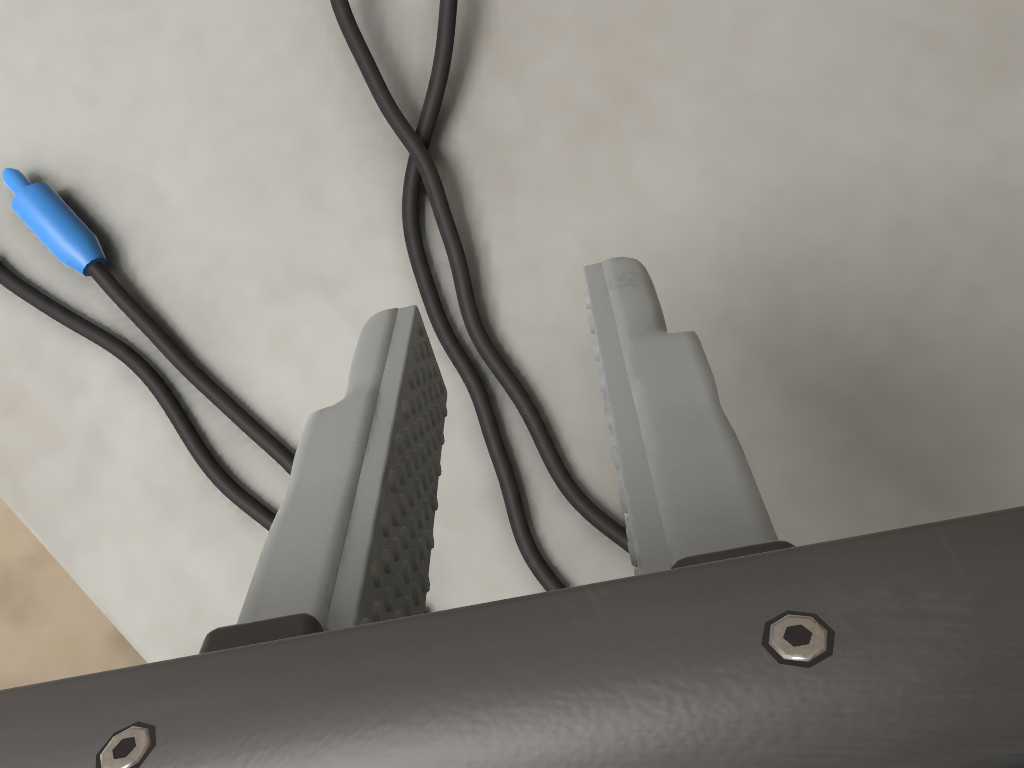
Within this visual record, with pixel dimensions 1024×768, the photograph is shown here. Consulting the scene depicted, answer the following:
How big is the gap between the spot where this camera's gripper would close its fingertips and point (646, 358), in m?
0.043

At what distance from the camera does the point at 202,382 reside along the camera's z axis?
250 mm

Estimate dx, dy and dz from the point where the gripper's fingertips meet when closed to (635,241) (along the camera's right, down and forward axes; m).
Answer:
(0.035, -0.031, 0.088)

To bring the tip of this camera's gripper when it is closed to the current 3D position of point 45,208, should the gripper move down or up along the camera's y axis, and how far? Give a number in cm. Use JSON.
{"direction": "up", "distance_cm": 4.3}

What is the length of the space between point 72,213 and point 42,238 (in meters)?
0.011

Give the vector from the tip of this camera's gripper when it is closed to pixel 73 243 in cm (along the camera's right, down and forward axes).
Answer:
(-13.0, -3.2, 9.7)

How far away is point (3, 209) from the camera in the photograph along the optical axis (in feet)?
0.871

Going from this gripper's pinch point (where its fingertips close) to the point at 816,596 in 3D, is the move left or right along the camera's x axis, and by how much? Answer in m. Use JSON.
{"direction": "right", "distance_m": 0.022}

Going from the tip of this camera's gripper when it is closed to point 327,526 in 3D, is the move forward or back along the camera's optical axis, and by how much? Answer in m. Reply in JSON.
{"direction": "back", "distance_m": 0.052}

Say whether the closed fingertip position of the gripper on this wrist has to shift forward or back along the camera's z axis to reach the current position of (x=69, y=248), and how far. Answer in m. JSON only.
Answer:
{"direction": "forward", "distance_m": 0.096}

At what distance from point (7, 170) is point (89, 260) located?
40 millimetres

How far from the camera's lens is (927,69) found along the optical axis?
0.761ft

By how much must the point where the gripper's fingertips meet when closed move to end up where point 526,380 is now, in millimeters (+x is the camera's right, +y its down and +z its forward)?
(4, 8, 91)

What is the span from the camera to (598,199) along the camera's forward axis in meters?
0.242

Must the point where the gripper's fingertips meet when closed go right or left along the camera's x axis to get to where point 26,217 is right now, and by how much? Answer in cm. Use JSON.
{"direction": "left", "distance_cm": 14.5}

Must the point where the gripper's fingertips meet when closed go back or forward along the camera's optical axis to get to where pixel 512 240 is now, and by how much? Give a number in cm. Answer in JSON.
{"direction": "forward", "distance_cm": 9.3}

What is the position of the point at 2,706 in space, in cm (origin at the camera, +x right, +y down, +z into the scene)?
(-4.3, 2.7, 7.1)

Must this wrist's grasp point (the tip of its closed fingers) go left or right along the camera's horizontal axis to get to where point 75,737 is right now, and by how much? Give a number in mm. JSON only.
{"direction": "left", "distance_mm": 34}

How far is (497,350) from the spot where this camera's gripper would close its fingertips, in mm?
89

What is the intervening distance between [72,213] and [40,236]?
0.037ft
